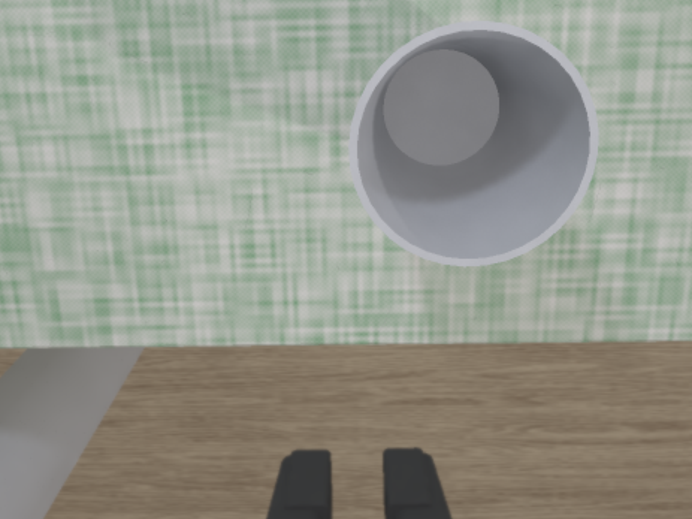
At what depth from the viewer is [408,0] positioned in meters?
0.349

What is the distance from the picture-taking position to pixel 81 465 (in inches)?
47.84

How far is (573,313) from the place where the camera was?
15.83 inches

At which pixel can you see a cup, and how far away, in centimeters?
(473, 144), 36.8 centimeters

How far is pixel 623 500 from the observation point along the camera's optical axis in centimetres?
122.6

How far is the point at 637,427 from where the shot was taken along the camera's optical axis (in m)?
1.182

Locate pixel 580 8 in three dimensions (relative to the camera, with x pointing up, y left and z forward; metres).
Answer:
(0.118, -0.110, 0.350)

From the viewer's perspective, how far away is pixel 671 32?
353 millimetres

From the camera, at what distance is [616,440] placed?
1190mm

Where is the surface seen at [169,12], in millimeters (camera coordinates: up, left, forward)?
(117, 84, 352)

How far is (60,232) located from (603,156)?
0.915ft

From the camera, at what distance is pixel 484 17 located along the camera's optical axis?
352 millimetres
